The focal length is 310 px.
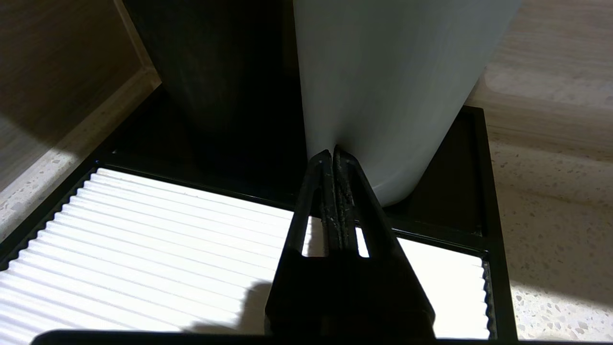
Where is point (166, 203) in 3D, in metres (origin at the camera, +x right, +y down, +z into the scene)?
(-0.068, 0.013, 0.150)

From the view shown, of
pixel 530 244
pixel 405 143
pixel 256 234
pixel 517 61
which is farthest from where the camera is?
pixel 530 244

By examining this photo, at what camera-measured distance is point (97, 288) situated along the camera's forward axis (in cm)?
12.4

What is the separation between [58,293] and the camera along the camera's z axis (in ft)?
0.40

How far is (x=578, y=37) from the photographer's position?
0.562ft

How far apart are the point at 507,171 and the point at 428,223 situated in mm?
130

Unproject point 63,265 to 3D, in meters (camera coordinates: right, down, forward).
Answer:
(-0.103, 0.037, 0.130)

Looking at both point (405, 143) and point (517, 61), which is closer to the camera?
point (405, 143)

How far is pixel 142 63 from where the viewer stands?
0.884 feet

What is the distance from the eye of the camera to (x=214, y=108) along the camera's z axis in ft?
0.51

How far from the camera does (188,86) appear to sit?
0.14 m

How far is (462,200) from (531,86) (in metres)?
0.10

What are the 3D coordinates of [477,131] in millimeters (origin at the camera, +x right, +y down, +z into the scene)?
(104, -28, 188)

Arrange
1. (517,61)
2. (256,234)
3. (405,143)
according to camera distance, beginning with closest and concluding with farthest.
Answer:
(405,143) < (256,234) < (517,61)

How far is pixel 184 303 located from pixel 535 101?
235mm

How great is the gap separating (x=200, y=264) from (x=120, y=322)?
34mm

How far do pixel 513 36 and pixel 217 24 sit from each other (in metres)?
0.17

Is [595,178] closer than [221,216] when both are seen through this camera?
No

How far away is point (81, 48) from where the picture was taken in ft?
0.71

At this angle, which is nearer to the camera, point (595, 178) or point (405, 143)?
point (405, 143)

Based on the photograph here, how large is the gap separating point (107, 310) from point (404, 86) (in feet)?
0.44

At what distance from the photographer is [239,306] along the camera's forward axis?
0.393 ft

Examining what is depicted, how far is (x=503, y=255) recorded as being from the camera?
0.13 m
